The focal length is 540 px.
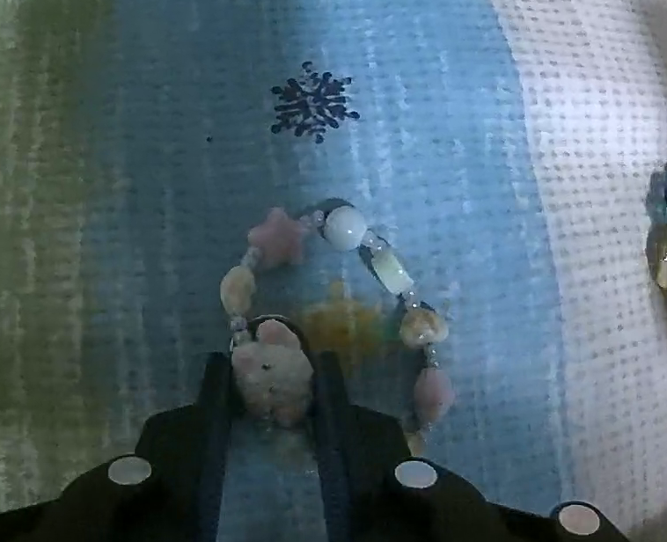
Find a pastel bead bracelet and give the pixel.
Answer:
(381, 268)

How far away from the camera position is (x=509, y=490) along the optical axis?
0.125 meters

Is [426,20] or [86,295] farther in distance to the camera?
[426,20]

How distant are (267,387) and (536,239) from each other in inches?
3.06

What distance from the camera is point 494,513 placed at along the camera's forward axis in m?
0.072

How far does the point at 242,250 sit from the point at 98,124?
0.050 metres

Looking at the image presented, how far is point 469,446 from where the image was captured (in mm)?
125

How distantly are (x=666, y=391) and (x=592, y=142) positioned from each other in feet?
0.247

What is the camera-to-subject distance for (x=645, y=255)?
0.139 m

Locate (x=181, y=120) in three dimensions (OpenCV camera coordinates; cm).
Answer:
(-3.7, -3.7, 12.7)

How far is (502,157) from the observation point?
13.7 centimetres

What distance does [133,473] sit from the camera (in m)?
0.076

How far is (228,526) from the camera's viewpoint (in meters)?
0.113

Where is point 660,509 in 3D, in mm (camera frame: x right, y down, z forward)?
(99, 71, 129)

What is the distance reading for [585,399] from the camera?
0.430 feet

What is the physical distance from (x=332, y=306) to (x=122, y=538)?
0.073m
